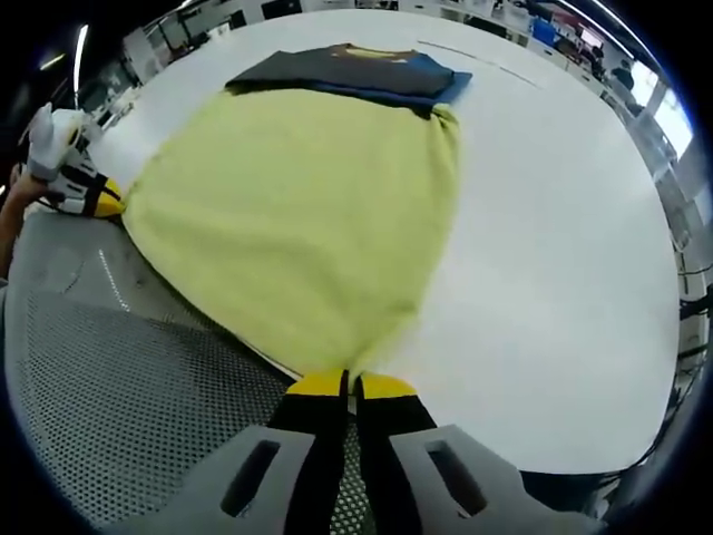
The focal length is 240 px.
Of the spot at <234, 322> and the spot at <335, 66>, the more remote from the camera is the spot at <335, 66>.
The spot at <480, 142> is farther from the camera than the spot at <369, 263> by 0.04 metres.
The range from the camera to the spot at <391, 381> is 0.10 metres.
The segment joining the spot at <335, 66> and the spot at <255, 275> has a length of 0.29 metres.
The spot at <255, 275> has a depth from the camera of 0.14 metres.
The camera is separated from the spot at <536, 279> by 0.12 metres.
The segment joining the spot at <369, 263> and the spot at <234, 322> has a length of 0.09 metres.
